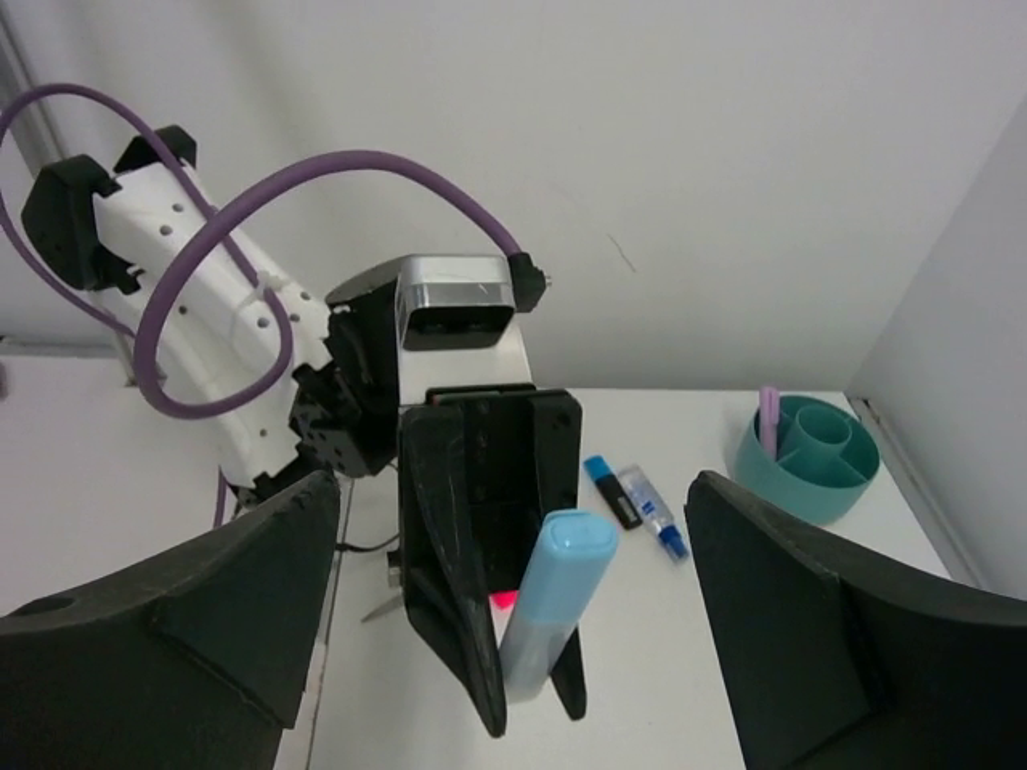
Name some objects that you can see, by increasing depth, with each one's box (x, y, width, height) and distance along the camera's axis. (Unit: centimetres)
teal pen holder: [732, 395, 149, 130]; 70.9 cm
pink marker: [759, 387, 21, 73]; 74.7 cm
black blue marker: [584, 456, 58, 73]; 77.6 cm

